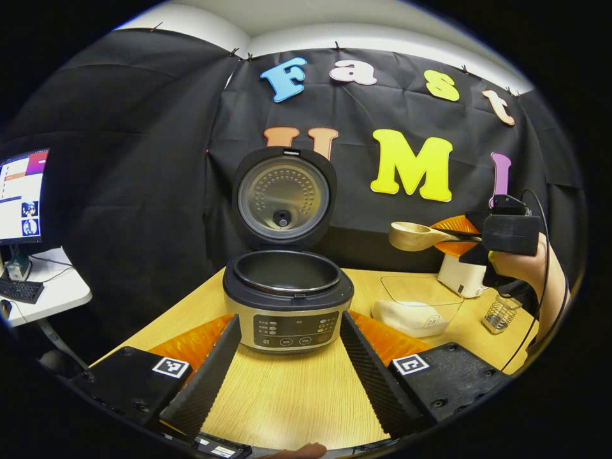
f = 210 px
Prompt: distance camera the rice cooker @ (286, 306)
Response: 0.227 m

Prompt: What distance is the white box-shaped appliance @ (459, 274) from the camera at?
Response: 0.532 m

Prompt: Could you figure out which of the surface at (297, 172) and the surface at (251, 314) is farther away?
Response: The surface at (297, 172)

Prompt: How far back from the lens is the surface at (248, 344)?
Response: 0.241 m

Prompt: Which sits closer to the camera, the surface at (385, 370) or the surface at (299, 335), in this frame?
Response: The surface at (385, 370)

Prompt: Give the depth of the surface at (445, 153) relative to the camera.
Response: 0.588 m

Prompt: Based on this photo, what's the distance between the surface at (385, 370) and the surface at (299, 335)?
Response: 0.195 m

